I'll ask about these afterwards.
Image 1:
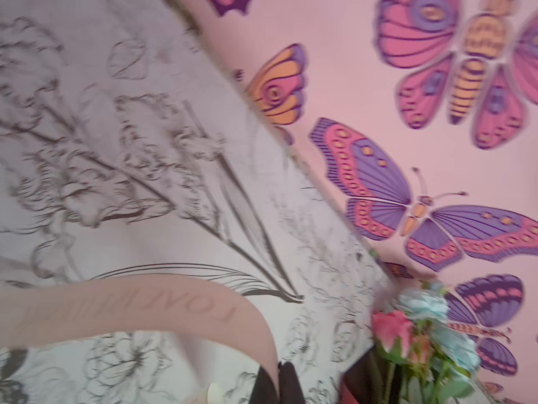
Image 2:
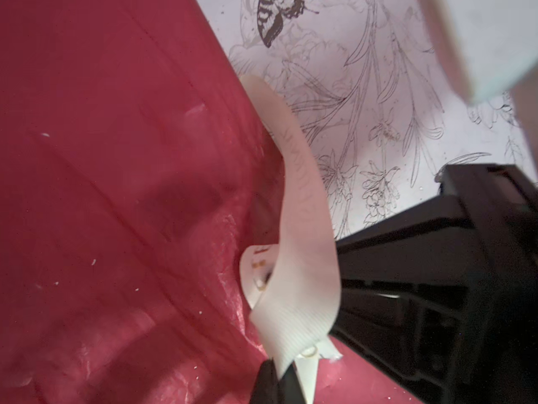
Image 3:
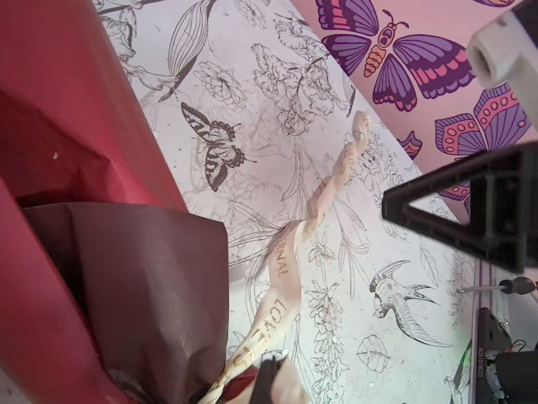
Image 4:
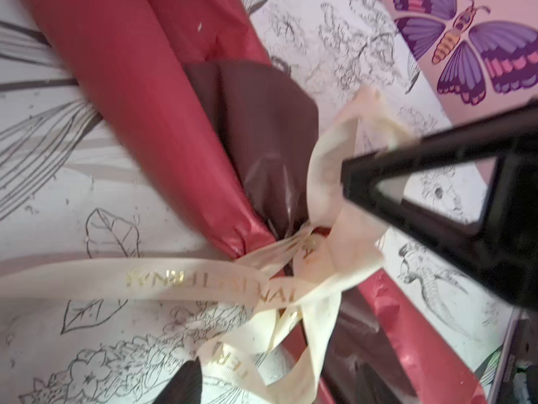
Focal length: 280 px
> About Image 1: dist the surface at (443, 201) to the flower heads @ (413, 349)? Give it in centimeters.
Roughly 20.3 cm.
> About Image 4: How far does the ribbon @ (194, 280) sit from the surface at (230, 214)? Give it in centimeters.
About 5.4 cm.
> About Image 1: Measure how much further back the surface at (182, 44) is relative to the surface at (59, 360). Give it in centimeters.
It's 11.5 cm farther away.
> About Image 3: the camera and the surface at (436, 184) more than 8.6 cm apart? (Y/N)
Y.
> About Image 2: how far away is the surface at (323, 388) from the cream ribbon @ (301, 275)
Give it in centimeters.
~10.7 cm
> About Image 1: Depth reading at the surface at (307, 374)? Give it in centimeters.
Roughly 29.7 cm.
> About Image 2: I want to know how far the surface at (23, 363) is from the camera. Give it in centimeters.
Roughly 12.9 cm from the viewpoint.
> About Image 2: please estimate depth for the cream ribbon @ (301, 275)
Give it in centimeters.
Around 9.8 cm.
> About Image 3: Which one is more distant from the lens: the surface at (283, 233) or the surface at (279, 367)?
The surface at (283, 233) lies farther out.
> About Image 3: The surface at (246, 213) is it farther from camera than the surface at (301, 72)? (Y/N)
N.
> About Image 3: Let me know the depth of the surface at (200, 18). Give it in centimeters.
The camera is 36.1 cm from the surface at (200, 18).
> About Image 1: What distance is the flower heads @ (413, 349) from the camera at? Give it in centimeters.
I'd say 39.4 cm.
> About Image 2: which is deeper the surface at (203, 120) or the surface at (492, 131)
My answer is the surface at (492, 131).
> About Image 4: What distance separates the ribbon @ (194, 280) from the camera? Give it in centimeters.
19.0 cm or so.
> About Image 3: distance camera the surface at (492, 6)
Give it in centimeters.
43.7 cm or so.
